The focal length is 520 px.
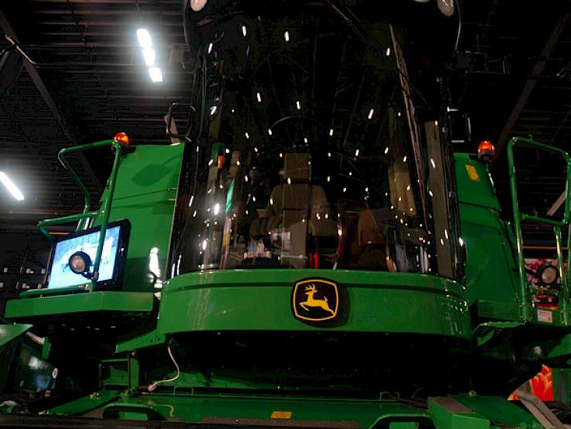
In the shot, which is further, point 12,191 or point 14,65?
point 12,191

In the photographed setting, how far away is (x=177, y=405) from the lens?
2918 millimetres

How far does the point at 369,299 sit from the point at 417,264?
43 cm

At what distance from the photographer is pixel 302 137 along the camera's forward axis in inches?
133

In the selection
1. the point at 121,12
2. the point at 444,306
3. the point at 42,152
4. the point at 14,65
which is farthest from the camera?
the point at 42,152

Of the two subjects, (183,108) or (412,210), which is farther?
(183,108)

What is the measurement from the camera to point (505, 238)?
4417 millimetres

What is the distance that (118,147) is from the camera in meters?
3.92

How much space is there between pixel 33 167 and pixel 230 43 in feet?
51.7

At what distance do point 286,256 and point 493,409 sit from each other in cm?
133

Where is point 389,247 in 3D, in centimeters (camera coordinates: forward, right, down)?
(282, 57, 18)

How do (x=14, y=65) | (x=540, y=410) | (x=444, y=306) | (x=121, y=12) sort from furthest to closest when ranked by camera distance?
(x=121, y=12) > (x=14, y=65) > (x=444, y=306) > (x=540, y=410)

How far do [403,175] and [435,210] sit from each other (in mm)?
285

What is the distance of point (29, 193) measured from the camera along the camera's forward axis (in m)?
19.0

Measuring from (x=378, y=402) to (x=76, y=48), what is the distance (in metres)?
10.9

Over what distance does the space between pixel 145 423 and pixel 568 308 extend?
9.33 feet

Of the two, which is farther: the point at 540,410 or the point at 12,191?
the point at 12,191

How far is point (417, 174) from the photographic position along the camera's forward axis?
10.3 ft

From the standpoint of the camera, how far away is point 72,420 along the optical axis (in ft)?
7.47

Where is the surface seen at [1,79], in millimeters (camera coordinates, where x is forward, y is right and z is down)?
(4408, -2317, -1105)

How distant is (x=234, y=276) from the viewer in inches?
106

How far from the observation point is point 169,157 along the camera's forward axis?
487 cm

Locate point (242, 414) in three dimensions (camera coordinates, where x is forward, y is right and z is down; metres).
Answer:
(2.68, -0.22, 1.02)
